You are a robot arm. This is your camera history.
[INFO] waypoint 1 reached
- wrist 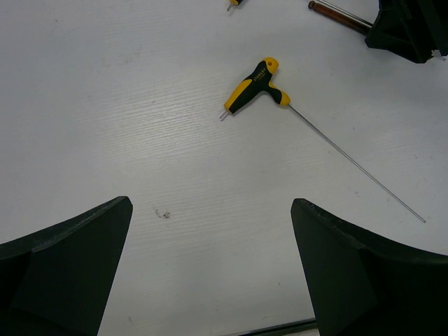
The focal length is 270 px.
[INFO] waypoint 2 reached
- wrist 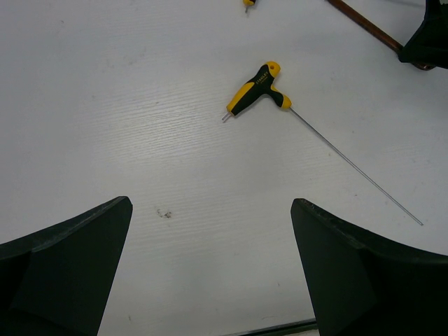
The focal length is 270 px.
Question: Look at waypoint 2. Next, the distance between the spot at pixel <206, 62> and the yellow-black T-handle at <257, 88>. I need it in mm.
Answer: 71 millimeters

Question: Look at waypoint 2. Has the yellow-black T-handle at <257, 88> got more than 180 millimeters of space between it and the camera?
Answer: yes

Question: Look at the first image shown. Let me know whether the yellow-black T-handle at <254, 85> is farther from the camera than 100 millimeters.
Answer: yes

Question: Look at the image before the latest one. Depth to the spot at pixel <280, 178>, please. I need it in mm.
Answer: 303 millimeters

